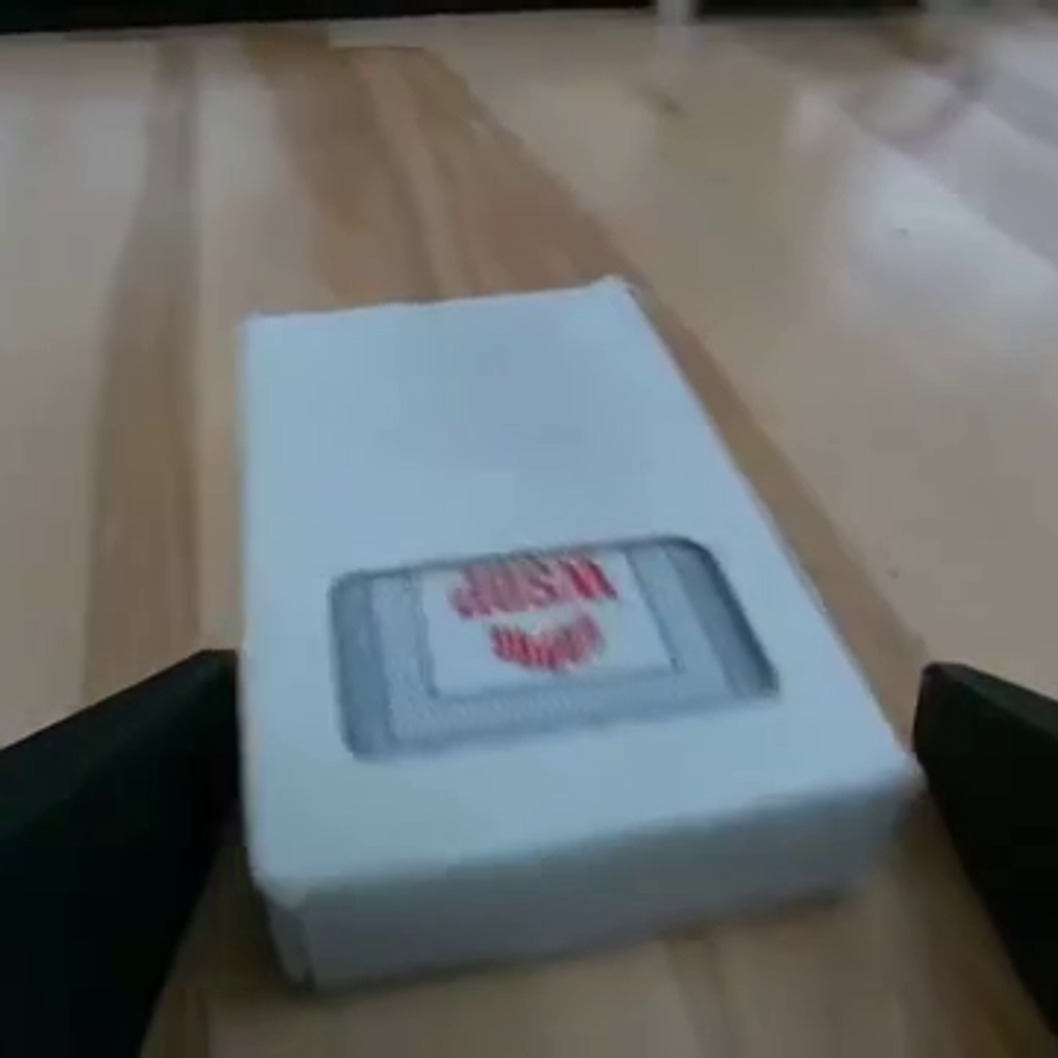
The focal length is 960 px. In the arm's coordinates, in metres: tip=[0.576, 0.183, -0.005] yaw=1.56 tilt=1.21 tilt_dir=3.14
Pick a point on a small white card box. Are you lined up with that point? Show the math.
Small white card box: at (539, 733)
Where the gripper would land if it went straight down: (585, 698)
Error right in the picture ≈ -0.006 m
Error up in the picture ≈ -0.016 m
Picture right, in the arm's axes = (cos(yaw), sin(yaw)) = (cos(1.56), sin(1.56)) = (0.011, 1.000)
Picture up, in the arm's axes = (-sin(yaw), cos(yaw)) = (-1.000, 0.011)
Move = error right × picture right + error up × picture up = -0.006 × (0.011, 1.000) + (-0.016) × (-1.000, 0.011) = (0.016, -0.006) m
New position = tip + move = (0.576, 0.183) + (0.016, -0.006) = (0.592, 0.177) m
Distance to move = √(0.016² + (-0.006)²) = 0.017 m
Lined up (within 0.02 m)? 0.017 < 0.02, so yes
